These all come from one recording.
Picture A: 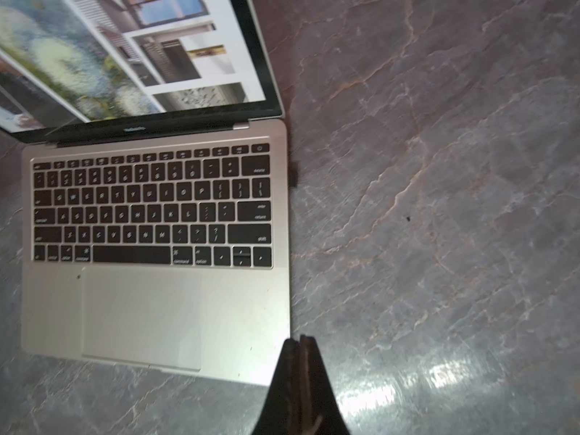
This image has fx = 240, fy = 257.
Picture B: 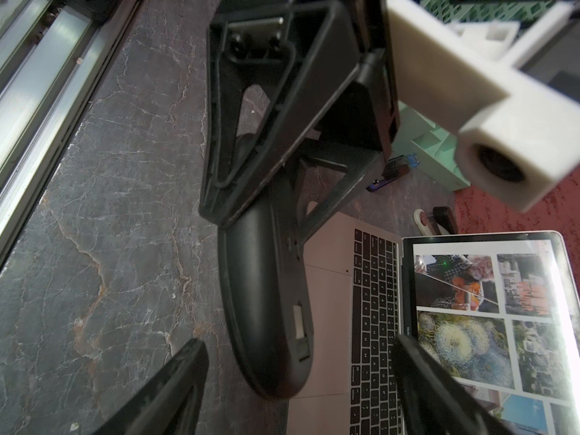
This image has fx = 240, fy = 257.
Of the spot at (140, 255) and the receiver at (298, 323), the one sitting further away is the spot at (140, 255).
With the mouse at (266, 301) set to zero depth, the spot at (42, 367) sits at 0.099 meters.
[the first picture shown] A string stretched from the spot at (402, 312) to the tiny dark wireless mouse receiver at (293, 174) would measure 0.139 meters.
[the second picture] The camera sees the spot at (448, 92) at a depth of 0.095 meters.
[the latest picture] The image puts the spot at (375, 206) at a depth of 0.431 meters.
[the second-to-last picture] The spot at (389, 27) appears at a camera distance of 0.196 meters.
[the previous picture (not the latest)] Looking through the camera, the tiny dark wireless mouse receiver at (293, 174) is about 0.215 meters away.
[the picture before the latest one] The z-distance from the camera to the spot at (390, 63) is 0.196 meters.
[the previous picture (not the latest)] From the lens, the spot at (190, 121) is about 0.224 meters away.
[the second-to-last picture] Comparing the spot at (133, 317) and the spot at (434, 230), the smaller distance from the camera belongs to the spot at (434, 230).
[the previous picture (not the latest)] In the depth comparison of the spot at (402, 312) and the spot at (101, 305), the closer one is the spot at (402, 312).
